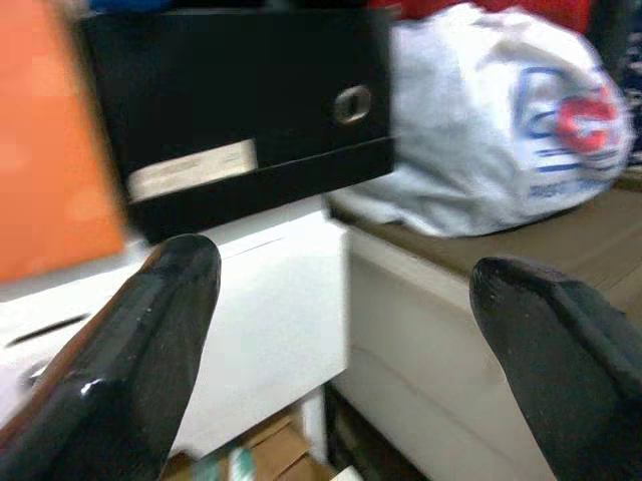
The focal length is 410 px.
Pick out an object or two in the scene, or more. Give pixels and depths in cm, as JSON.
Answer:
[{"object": "white cabinet", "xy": [270, 330], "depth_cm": 35.2}, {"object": "black box", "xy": [242, 109], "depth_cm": 26.7}]

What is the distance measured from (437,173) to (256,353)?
0.754ft

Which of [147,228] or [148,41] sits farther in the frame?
[147,228]

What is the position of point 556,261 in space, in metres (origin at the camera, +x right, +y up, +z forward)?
(0.199, -0.018, 0.345)

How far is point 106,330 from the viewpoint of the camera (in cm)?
6.1

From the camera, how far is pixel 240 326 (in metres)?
0.328

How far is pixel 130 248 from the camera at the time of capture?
0.265 meters

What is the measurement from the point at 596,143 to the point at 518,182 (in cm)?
9.3

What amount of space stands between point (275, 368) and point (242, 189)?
17.6 centimetres

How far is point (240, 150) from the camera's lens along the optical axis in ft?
0.908

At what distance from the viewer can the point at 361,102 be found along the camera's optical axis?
31.8 centimetres

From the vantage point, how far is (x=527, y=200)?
40.2 cm

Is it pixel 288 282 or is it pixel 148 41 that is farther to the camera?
pixel 288 282

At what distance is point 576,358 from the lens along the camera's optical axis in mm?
66

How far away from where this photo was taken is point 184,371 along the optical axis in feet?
0.252

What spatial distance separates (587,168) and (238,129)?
359 mm

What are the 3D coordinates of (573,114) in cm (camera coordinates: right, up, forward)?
(24.5, 12.3, 39.5)

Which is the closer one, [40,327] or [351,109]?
[40,327]
